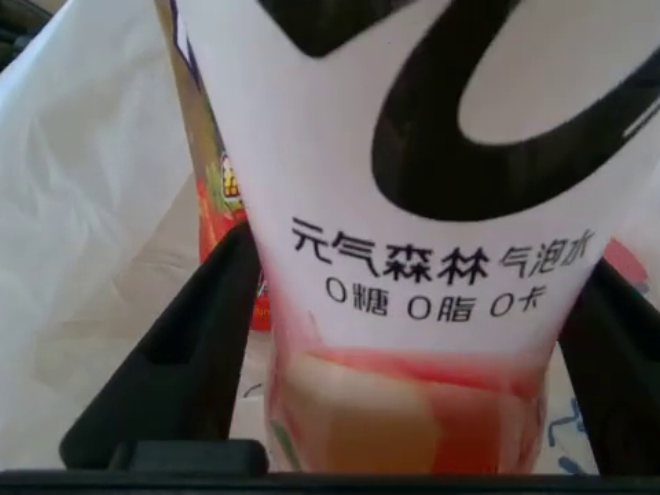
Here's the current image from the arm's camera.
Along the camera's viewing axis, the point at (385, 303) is 6.2 cm out.
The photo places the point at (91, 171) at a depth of 15.0 cm.
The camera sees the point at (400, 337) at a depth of 6.6 cm.
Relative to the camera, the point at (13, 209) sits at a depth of 13.0 cm.
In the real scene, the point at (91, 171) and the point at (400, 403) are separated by 12.6 cm, point to point.
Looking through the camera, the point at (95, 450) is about 6.6 cm away.
